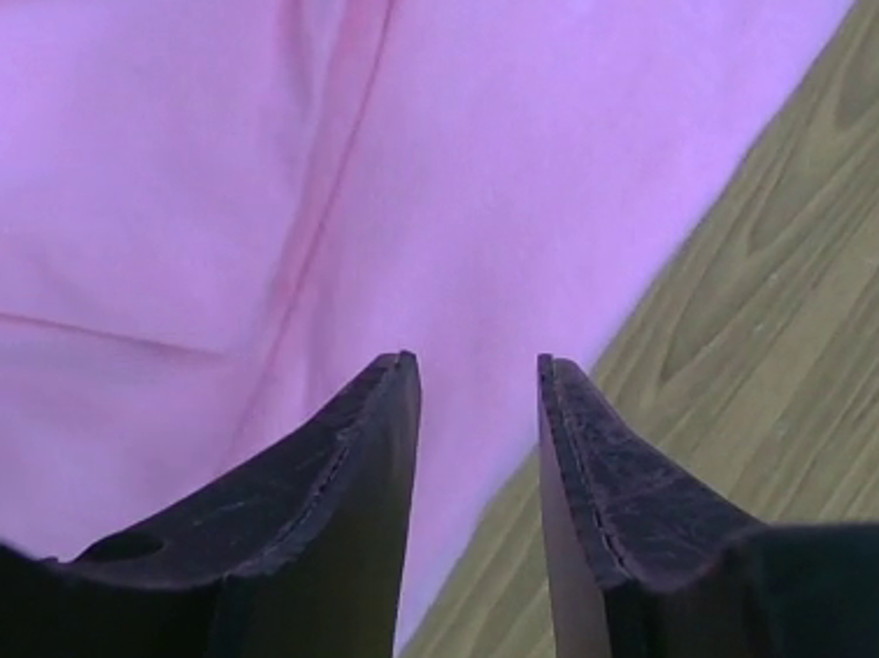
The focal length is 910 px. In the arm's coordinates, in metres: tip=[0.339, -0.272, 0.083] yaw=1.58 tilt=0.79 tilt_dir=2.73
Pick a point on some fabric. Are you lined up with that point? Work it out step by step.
Fabric: pixel (229, 52)
Spot straight below the gripper: (395, 311)
Error right in the image ≈ -0.030 m
Error up in the image ≈ 0.054 m
Image right, in the arm's axes = (cos(yaw), sin(yaw)) = (cos(1.58), sin(1.58)) = (-0.009, 1.000)
Image up, in the arm's axes = (-sin(yaw), cos(yaw)) = (-1.000, -0.009)
Move = error right × image right + error up × image up = -0.030 × (-0.009, 1.000) + 0.054 × (-1.000, -0.009) = (-0.054, -0.030) m
New position = tip + move = (0.339, -0.272) + (-0.054, -0.030) = (0.285, -0.302) m
Length of the move = √((-0.054)² + (-0.030)²) = 0.062 m
Lined up (within 0.02 m)? 0.062 ≥ 0.02, so no
